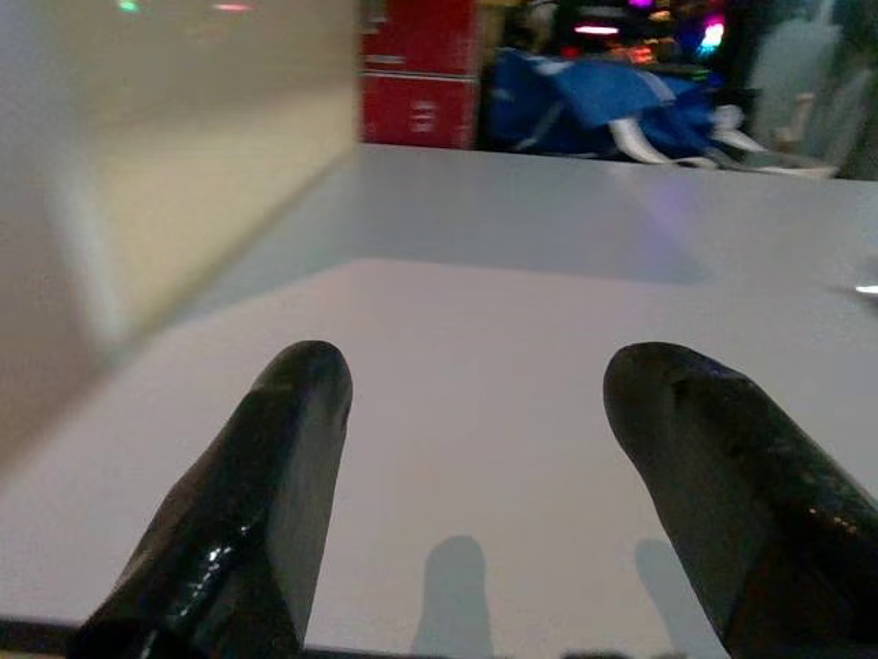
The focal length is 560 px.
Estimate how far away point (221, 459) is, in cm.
6.5
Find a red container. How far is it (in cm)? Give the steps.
Pixel: (416, 110)
Edge pixels: (363, 107), (473, 113)
Apparent span = √((473 − 363)² + (113 − 107)²) = 110 px
Real span ≈ 16.0 cm
Depth = focal length × real span ÷ apparent span = 560 × 16.0 ÷ 110 = 81.5 cm
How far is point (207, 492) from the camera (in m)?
0.061
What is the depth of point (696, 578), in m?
0.078
